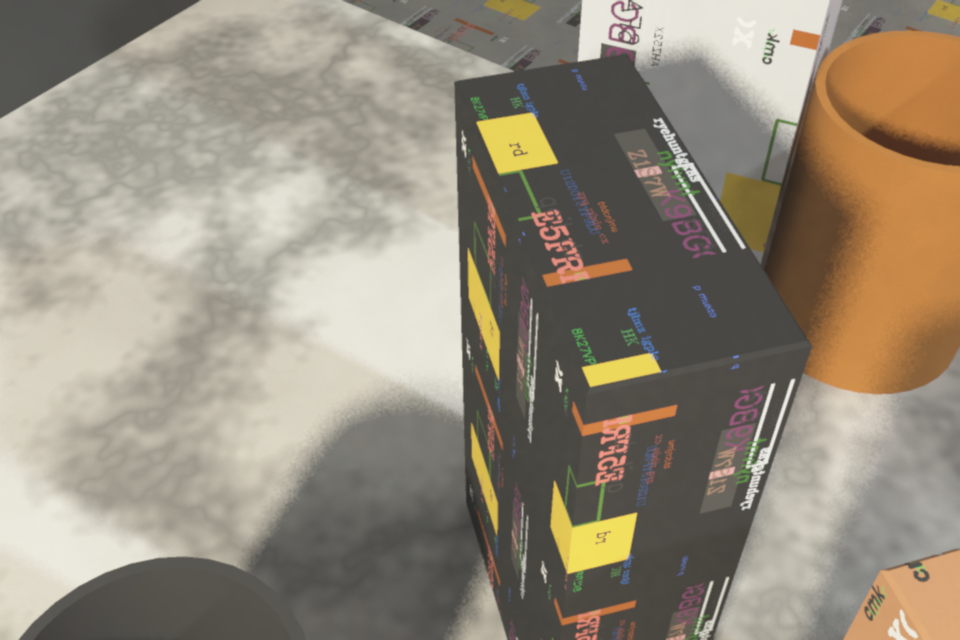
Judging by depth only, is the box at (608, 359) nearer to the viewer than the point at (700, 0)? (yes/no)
Yes

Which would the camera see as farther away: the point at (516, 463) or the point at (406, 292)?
point at (406, 292)

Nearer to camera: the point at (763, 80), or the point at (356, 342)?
point at (763, 80)

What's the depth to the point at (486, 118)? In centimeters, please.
22.0

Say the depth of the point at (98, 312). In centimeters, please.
41.1

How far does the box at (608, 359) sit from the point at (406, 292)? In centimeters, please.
24.8

